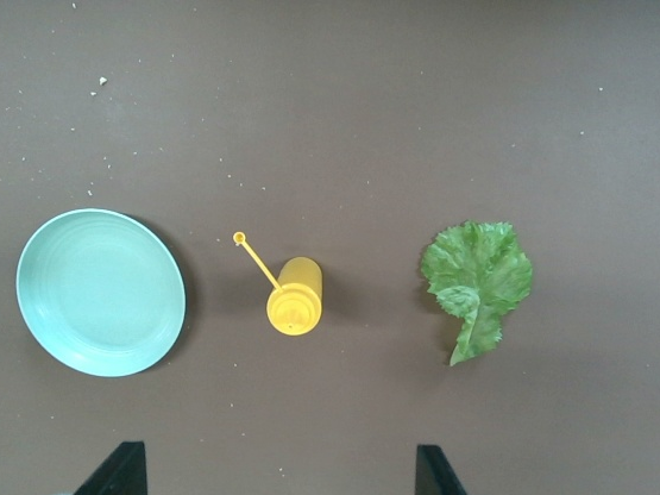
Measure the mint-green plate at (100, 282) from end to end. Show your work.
Physical span ≈ 19.7 cm
Endpoints: (38, 230), (162, 355)
Span in the image = √((162 - 38)² + (355 - 230)²) = 176 px
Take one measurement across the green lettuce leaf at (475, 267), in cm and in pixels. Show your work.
Physical span ≈ 14.4 cm
Endpoints: (462, 224), (499, 341)
Span in the image = √((499 - 462)² + (341 - 224)²) = 123 px
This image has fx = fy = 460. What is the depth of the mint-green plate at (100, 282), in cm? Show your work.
Distance from the camera = focal length · physical span / span in the image = 460 · 19.7 / 176 = 51.5 cm
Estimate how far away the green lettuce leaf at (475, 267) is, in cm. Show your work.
Distance from the camera = focal length · physical span / span in the image = 460 · 14.4 / 123 = 53.9 cm
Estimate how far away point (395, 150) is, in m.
0.502
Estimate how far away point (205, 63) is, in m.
0.490
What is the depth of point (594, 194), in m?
0.504
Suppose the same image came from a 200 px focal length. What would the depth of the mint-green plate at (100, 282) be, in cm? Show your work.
Distance from the camera = focal length · physical span / span in the image = 200 · 19.7 / 176 = 22.4 cm
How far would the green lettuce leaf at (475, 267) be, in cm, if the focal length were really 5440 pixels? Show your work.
Distance from the camera = focal length · physical span / span in the image = 5440 · 14.4 / 123 = 636.9 cm
